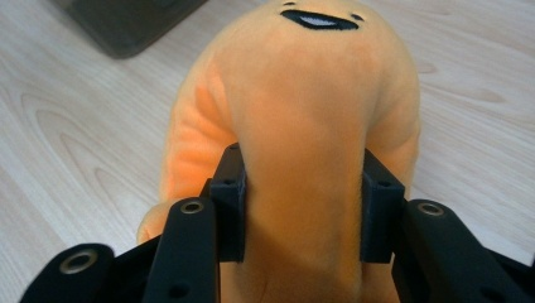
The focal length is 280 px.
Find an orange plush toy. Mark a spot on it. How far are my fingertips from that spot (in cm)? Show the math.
Where the fingertips would meet: pixel (288, 167), depth ≈ 11.2 cm
Orange plush toy: pixel (299, 89), depth ≈ 8.2 cm
Forward = object depth - fingertip depth = 8.2 - 11.2 = -3.0 cm
Right of the fingertips ≈ 0.1 cm
Down from the fingertips ≈ -2.5 cm
Straight-line distance = √(forward² + right² + down²) = √((-3.0)² + 0.1² + (-2.5)²) = 3.9 cm
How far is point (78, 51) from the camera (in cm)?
26.0
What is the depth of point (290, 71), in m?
0.083
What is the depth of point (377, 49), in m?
0.091
